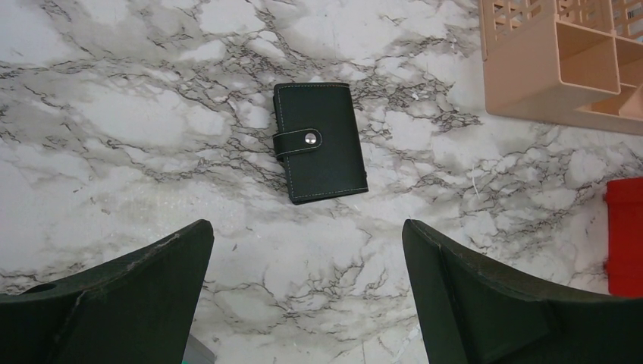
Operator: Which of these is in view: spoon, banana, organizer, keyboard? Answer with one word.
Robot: Organizer
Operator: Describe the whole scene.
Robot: A dark wallet-like case with a snap strap lies on a white and grey marble-patterned surface. A beige plastic organizer sits in the upper right corner, and part of a red object shows at the right edge. Two black gripper fingers reach in from the bottom corners.
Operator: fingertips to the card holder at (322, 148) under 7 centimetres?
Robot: No
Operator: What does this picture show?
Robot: It shows a dark snap-closed case on a marble-patterned surface, with black gripper fingers below it and a beige organizer and a red object off to the right.
